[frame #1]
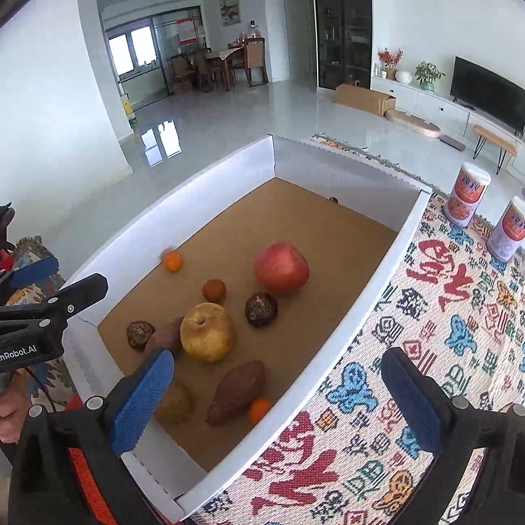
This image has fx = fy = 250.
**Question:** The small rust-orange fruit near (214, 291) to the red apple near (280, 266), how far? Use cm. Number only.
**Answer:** 9.0

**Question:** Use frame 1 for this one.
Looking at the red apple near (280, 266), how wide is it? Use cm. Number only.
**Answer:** 6.6

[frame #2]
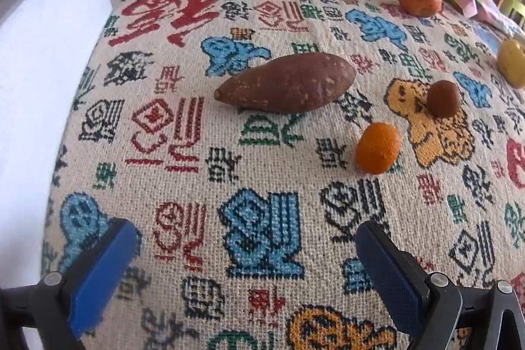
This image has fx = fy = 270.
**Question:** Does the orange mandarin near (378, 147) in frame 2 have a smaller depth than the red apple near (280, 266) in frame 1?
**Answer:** Yep

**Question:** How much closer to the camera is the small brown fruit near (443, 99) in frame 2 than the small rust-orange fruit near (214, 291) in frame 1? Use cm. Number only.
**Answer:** 14.0

